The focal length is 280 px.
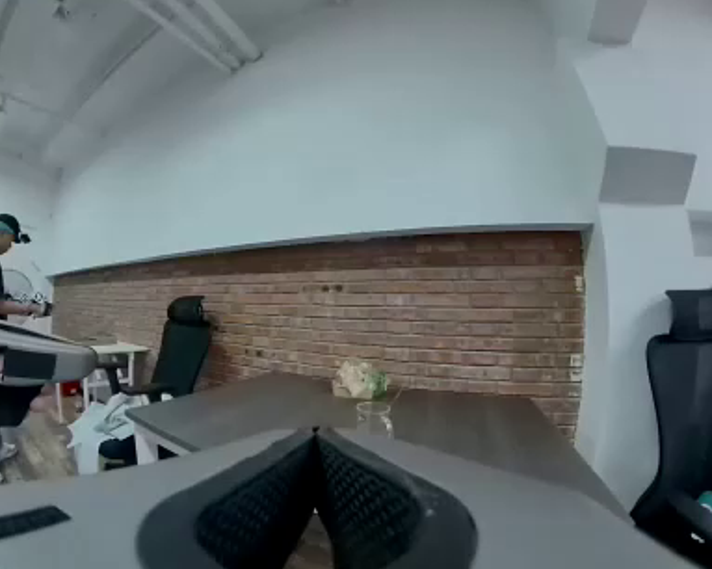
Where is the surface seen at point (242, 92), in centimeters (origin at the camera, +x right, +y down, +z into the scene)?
(-70.4, -125.1, 151.7)

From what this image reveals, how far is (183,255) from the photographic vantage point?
1.594 m

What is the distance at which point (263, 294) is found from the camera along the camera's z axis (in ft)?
4.764

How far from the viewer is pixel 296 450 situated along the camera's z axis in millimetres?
90

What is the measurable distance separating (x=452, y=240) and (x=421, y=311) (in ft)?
1.087

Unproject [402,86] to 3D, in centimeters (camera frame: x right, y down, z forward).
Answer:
(23.7, -94.0, 118.3)

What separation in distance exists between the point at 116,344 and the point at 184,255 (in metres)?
1.026

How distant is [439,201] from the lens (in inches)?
42.64

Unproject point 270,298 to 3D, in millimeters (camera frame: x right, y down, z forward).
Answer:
(-450, 74, 1433)

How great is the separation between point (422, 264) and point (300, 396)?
0.741 meters

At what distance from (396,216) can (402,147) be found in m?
0.319

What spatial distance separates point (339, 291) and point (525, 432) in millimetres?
927

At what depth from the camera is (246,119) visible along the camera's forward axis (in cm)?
147.2

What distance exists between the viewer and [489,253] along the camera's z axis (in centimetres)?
112.9

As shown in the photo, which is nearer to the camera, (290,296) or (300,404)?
(300,404)

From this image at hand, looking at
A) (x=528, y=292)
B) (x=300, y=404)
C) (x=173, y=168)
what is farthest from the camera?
(x=173, y=168)

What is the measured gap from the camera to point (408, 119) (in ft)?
3.805

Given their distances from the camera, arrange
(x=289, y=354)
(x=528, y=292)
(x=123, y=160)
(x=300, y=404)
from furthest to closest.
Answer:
1. (x=123, y=160)
2. (x=289, y=354)
3. (x=528, y=292)
4. (x=300, y=404)

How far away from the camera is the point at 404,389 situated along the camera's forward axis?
1.145 m

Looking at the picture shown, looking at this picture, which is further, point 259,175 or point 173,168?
point 173,168

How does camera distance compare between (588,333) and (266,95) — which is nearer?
(588,333)

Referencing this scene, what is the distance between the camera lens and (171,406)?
73.8 centimetres

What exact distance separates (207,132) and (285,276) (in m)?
1.149
